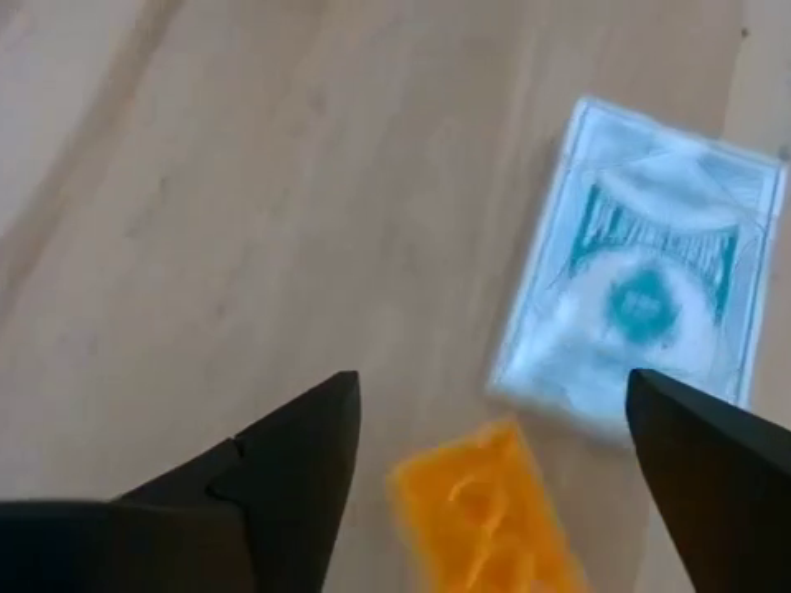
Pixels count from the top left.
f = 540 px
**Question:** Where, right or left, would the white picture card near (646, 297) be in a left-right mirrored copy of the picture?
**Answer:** left

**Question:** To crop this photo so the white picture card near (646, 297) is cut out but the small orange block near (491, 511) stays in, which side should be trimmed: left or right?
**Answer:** right

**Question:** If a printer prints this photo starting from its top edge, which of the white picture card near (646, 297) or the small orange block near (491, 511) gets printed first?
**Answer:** the white picture card

